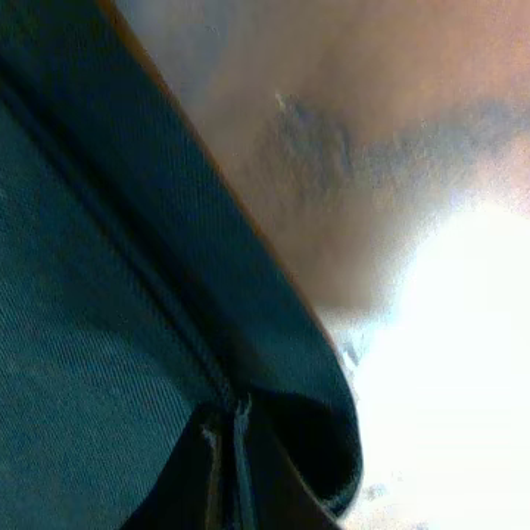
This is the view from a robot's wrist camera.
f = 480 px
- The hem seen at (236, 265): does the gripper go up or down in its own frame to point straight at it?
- Up.
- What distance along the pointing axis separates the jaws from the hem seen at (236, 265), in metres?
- 0.02 m.
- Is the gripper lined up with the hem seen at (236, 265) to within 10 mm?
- No.
